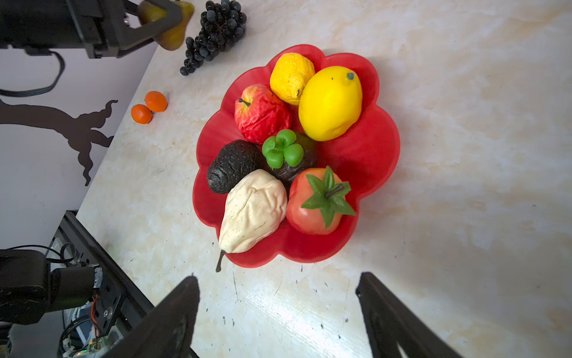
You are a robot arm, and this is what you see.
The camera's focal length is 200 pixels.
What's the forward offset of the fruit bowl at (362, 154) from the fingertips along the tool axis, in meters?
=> 0.135 m.
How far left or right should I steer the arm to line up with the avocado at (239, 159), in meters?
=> Left by 0.049 m.
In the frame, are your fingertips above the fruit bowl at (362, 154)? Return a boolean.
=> False.
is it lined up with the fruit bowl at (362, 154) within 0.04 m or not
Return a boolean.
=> False
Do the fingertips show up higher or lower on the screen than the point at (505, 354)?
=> Higher.
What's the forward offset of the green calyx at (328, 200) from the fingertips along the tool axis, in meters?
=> 0.082 m.
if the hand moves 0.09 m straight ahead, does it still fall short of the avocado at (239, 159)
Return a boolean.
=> True
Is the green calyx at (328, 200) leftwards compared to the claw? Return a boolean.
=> False
